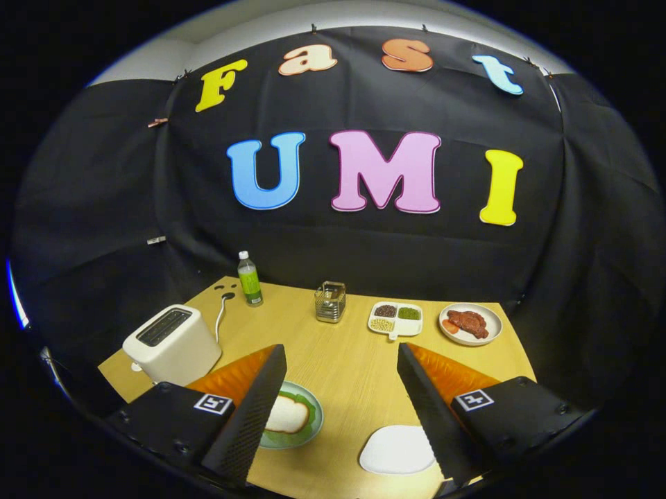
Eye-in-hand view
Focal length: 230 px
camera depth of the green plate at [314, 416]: 303 mm.
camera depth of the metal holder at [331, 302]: 625 mm.
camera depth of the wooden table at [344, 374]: 433 mm.
